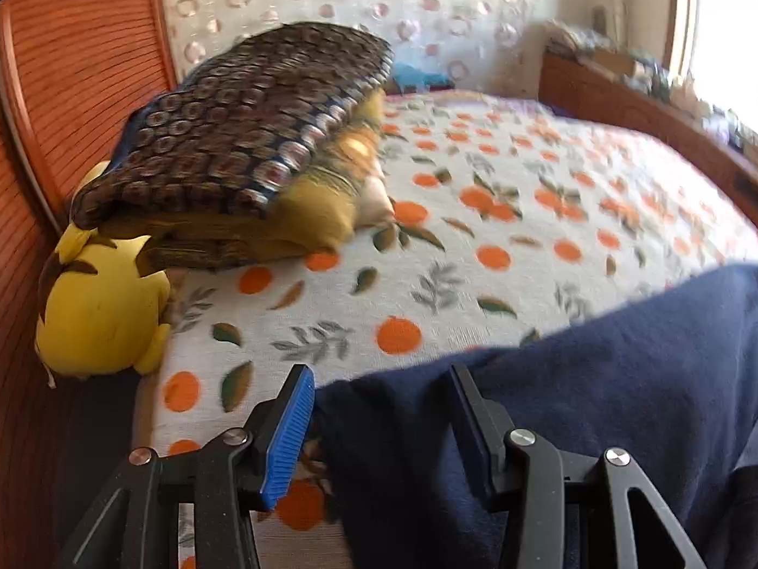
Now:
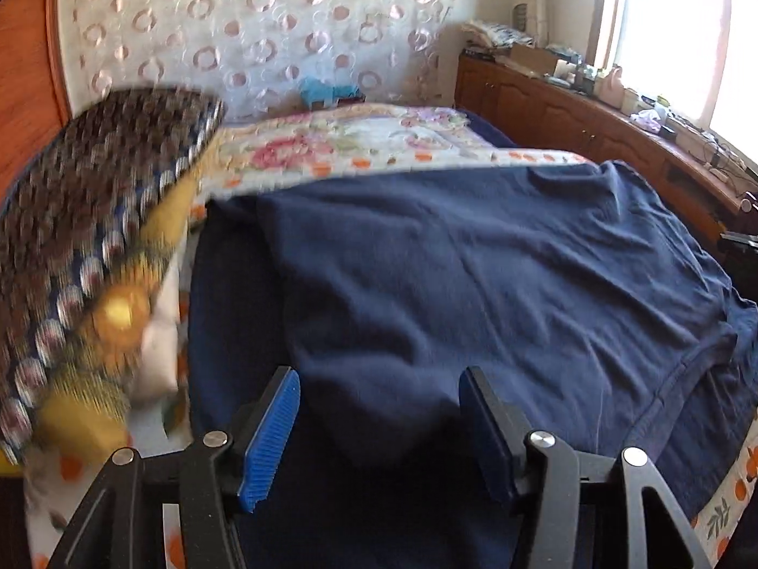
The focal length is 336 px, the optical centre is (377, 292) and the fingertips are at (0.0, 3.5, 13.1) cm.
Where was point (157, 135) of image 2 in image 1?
[350, 57]
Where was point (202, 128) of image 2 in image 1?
[387, 60]
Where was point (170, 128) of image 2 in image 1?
[361, 55]
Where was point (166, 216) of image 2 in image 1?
[374, 108]
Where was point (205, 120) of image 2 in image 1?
[387, 55]
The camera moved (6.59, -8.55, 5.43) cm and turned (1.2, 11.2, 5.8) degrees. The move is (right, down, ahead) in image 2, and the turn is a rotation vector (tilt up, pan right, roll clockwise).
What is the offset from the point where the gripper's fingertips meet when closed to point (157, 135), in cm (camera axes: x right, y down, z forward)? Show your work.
Match in image 1: (350, 57)
Lens distortion: too large to triangulate
Estimated depth ≈ 18.2 cm
Right of the camera ≈ -15.8 cm
Down from the camera ≈ -11.2 cm
From the fingertips = (right, down, depth) − fingertips = (-15.8, -11.2, 18.2) − (0.0, 3.5, 13.1) = (-15.8, -14.7, 5.1) cm
Would the fingertips close on that exact spot? no
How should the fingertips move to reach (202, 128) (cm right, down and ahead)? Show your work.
Match in image 1: (387, 60)
Lens distortion: too large to triangulate
Estimated depth ≈ 20.0 cm
Right of the camera ≈ -12.9 cm
Down from the camera ≈ -12.0 cm
From the fingertips = (right, down, depth) − fingertips = (-12.9, -12.0, 20.0) − (0.0, 3.5, 13.1) = (-12.9, -15.5, 6.9) cm
Would the fingertips close on that exact spot? no
